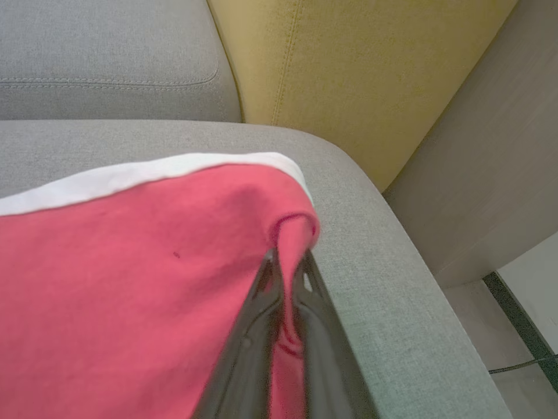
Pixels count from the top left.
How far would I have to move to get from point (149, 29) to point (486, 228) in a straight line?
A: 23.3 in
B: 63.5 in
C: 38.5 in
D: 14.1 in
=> A
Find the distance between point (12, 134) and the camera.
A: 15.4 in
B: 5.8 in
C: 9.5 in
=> C
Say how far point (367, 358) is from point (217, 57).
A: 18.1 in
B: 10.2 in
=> A
